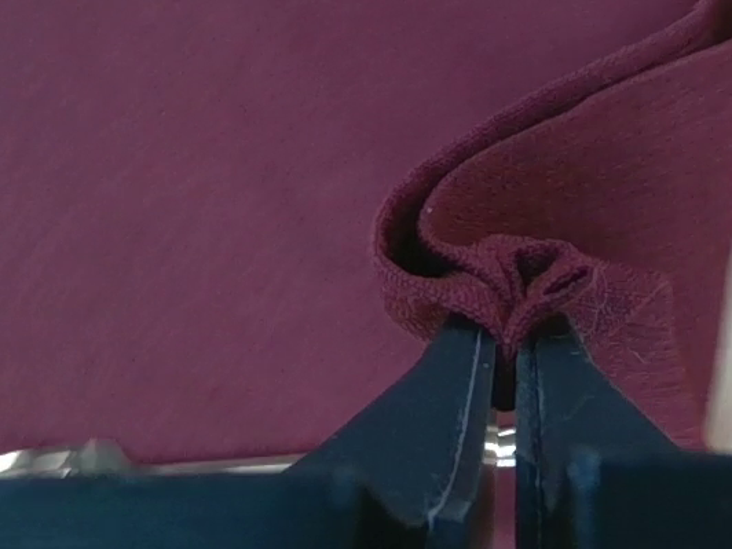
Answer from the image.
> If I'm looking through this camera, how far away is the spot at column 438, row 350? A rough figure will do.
Somewhere near 0.12m.
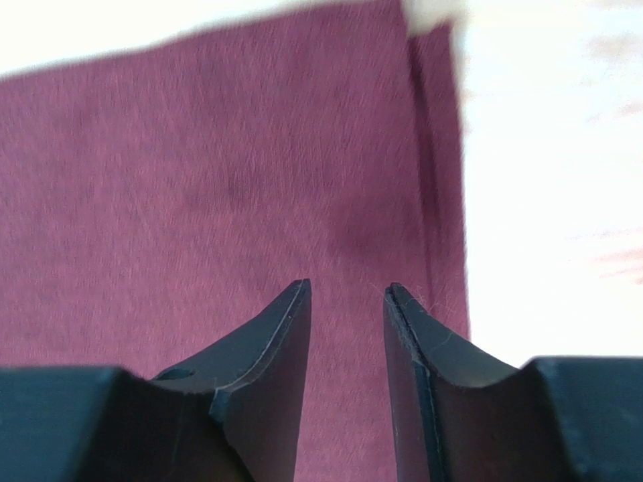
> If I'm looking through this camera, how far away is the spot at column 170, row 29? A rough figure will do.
Somewhere near 0.15m.
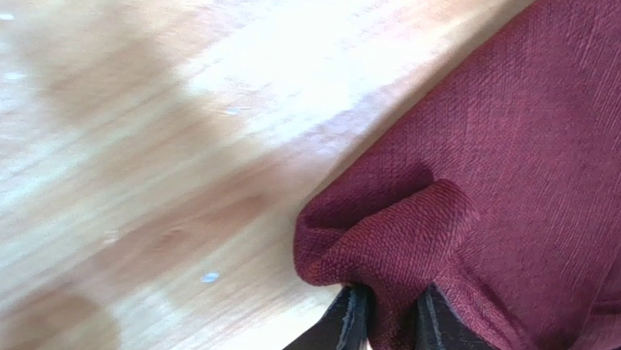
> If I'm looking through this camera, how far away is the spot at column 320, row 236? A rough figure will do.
Somewhere near 0.14m.
